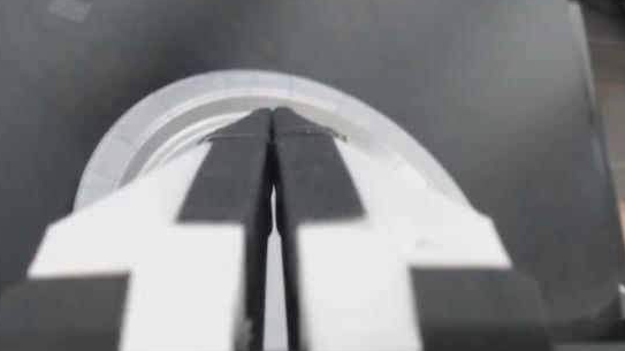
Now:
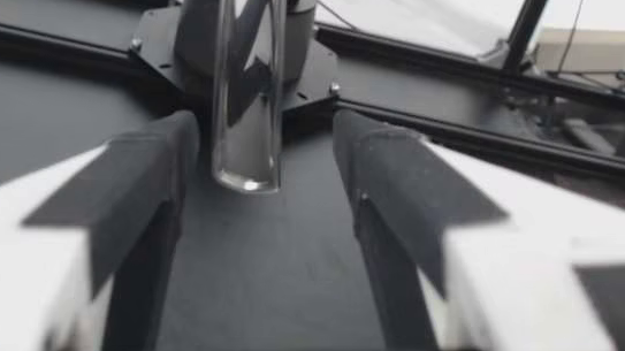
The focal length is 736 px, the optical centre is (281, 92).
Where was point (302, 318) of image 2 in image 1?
[337, 43]
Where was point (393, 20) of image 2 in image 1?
out of view
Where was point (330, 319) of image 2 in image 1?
[360, 50]
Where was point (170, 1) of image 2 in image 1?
out of view
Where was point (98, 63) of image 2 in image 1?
out of view
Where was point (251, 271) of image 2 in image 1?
out of view
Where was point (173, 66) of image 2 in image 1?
out of view
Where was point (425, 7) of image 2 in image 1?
out of view
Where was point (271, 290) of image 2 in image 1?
[315, 16]
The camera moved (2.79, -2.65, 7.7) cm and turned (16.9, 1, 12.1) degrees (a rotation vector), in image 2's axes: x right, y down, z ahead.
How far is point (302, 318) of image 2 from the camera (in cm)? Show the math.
In image 1: (337, 43)
Lens distortion: small
With the camera's turn undone = (337, 43) rotated by (-16.9, -1, -12.1) degrees = (337, 252)
Disparity in y = 252 − 318 = -66 px
Pixels from centre = 252 − 92 = 160 px
Depth = (focal length × move down − pixels from centre × move ahead) ÷ disparity = (736 × (-2.65) − 160 × 7.7) ÷ (-66) = (-1950.4 − 1232) ÷ (-66) = -3182.4 ÷ (-66) = 48.2 cm
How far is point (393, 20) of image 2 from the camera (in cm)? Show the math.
In image 1: out of view, so can't triangulate
Depth ≈ 97.3 cm
